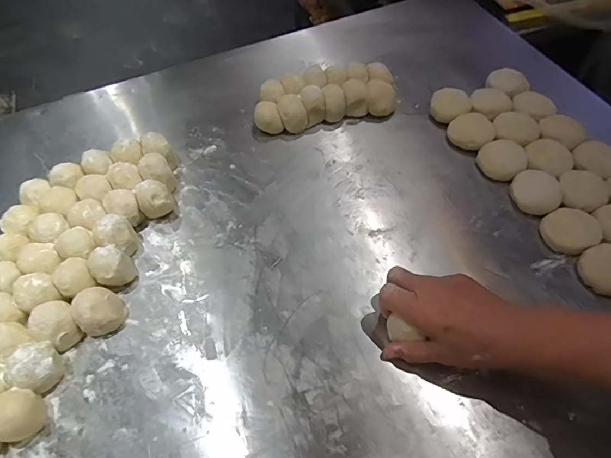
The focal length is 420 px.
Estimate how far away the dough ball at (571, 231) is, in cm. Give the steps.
Endpoints: (539, 230), (602, 230)
Actual size ~ 7.4 cm
Size in the image = 602 - 539 = 63 px
Distance from the camera = focal length * actual size / size in the image = 420 * 7.4 / 63 = 49.3 cm
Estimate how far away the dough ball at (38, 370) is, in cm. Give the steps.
Endpoints: (5, 367), (65, 367)
Actual size ~ 5.8 cm
Size in the image = 65 - 5 = 60 px
Distance from the camera = focal length * actual size / size in the image = 420 * 5.8 / 60 = 40.6 cm
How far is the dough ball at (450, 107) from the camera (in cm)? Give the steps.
Endpoints: (429, 105), (471, 105)
Actual size ~ 6.0 cm
Size in the image = 471 - 429 = 42 px
Distance from the camera = focal length * actual size / size in the image = 420 * 6.0 / 42 = 60.0 cm
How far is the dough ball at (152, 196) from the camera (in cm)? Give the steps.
Endpoints: (145, 180), (163, 216)
Actual size ~ 5.0 cm
Size in the image = sqrt((163 - 145)**2 + (216 - 180)**2) = 40 px
Distance from the camera = focal length * actual size / size in the image = 420 * 5.0 / 40 = 52.5 cm
